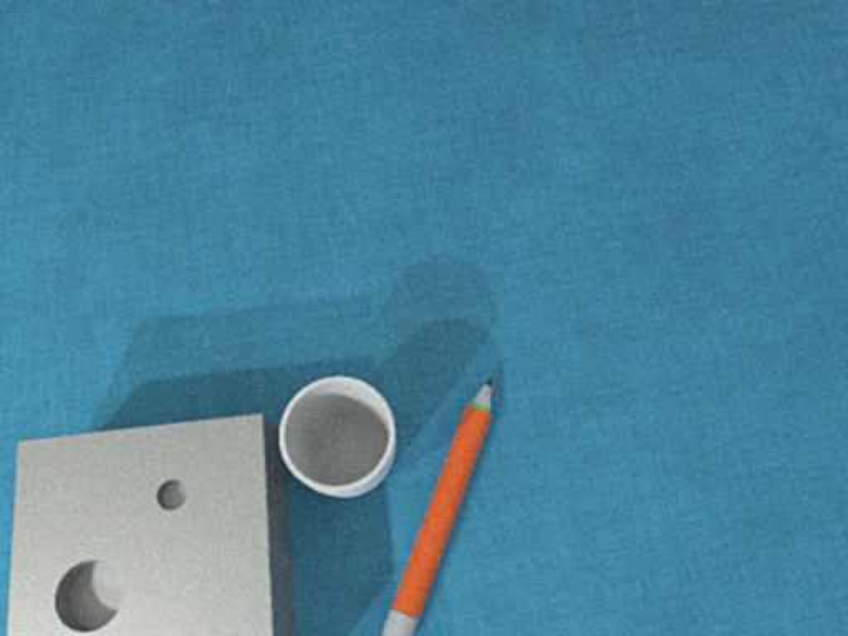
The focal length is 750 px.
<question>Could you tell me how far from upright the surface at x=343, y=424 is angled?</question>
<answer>89 deg</answer>
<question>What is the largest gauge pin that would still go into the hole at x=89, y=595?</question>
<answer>0.027 m</answer>
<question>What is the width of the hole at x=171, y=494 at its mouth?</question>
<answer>0.013 m</answer>
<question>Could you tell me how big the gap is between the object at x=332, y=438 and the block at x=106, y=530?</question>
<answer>0.007 m</answer>
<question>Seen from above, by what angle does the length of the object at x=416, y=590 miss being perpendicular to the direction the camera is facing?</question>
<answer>69 deg</answer>
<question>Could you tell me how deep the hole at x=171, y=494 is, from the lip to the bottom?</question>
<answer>0.008 m</answer>
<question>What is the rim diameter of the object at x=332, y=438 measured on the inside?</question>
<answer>0.044 m</answer>
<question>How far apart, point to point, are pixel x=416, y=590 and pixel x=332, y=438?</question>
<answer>0.082 m</answer>
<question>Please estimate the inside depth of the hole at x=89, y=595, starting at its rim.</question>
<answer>0.014 m</answer>
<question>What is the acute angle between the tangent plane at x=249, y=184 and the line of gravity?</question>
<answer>90 deg</answer>
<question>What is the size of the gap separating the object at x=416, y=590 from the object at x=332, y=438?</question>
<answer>0.024 m</answer>
